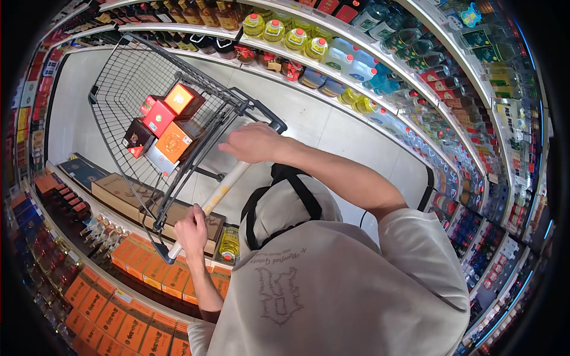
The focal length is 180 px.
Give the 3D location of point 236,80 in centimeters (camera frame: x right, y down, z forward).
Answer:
(-33.5, -70.8, 115.0)

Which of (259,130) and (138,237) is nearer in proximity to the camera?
(259,130)

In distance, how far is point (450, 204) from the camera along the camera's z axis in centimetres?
121.7

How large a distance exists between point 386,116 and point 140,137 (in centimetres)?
135.1

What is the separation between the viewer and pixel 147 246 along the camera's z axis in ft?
2.712

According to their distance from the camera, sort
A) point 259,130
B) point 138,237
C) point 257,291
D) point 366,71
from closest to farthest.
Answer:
point 257,291, point 259,130, point 366,71, point 138,237

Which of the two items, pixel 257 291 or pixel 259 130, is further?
pixel 259 130

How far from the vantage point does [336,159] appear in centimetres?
30.5

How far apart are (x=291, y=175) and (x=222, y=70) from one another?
104.5cm

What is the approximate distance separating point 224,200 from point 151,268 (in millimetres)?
858

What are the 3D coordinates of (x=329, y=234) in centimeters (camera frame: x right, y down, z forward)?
(8.2, 9.8, 30.0)

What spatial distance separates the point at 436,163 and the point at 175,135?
1942 millimetres

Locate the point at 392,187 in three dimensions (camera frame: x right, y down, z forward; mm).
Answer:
(203, 17, 295)

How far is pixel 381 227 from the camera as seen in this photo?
272mm

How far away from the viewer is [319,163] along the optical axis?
29.9 centimetres

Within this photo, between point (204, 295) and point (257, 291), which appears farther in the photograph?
point (204, 295)

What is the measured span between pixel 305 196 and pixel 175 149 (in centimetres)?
48.2

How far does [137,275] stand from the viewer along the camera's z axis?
622 millimetres

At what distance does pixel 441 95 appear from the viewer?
0.529 metres

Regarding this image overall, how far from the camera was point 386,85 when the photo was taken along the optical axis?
74.1 cm

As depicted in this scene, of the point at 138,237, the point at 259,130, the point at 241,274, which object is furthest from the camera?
the point at 138,237

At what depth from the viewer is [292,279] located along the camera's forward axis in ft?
0.849

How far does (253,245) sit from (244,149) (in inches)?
9.57
